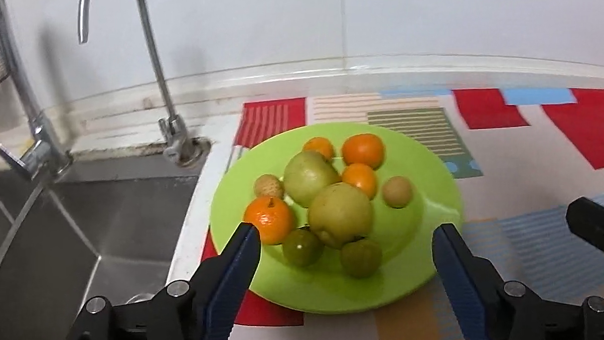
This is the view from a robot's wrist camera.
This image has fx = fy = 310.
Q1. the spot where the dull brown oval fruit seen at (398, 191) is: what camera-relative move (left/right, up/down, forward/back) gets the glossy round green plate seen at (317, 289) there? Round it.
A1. Right: 7 centimeters, up: 6 centimeters, forward: 6 centimeters

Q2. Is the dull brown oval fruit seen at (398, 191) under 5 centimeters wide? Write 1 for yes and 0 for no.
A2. 1

